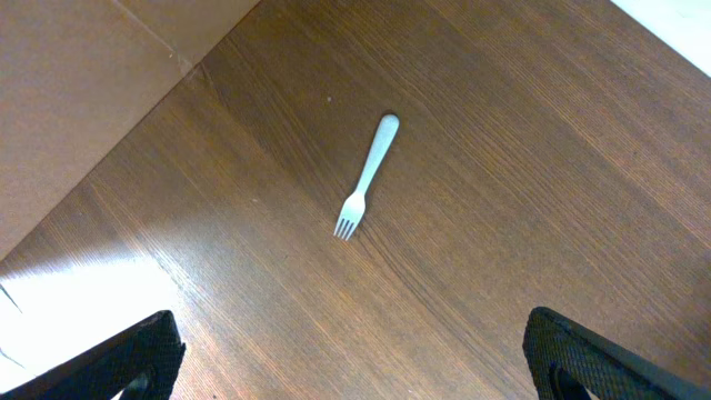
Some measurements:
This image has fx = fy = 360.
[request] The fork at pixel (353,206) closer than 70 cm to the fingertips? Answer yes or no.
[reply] yes
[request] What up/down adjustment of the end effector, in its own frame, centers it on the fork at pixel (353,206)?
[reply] 12.6 cm down
